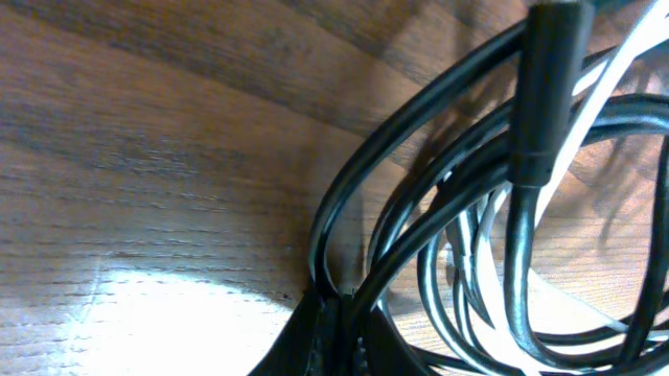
| the spot at (568, 188) depth | 12cm |
| range delta the spot at (555, 236) minus the spot at (238, 229) | 6cm |
| greater camera distance (the spot at (41, 273), the spot at (262, 326)) | The spot at (262, 326) |
| distance from camera to the spot at (158, 240) | 7cm |
| the spot at (369, 112) camera depth | 7cm |
| real distance the spot at (555, 236) to the spot at (41, 273) | 16cm |
| direct distance the spot at (568, 188)–the spot at (158, 240) | 13cm |
